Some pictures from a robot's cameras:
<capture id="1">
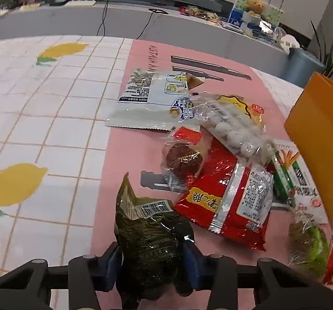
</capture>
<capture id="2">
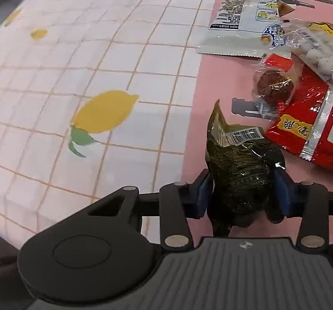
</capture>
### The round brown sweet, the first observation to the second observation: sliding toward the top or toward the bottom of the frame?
toward the top

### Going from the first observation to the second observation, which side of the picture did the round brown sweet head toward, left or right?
right

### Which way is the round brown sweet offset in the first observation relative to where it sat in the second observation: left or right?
left

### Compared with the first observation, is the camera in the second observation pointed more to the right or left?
left

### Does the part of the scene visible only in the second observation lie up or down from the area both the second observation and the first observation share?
down

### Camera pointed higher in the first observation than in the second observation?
yes

